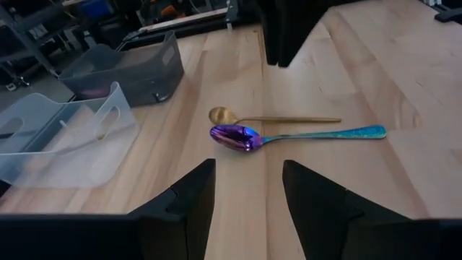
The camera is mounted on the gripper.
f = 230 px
Question: How far forward along the approach axis does the purple spoon @ (234, 136) sit relative to the gripper's fingertips?
Answer: About 17.2 centimeters along the axis.

Question: How far forward along the approach axis does the blue-grey handle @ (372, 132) sit relative to the gripper's fingertips?
Answer: About 15.7 centimeters along the axis.

Question: How far forward along the approach axis does the gold spoon @ (221, 116) sit relative to the gripper's fingertips?
Answer: About 22.3 centimeters along the axis.

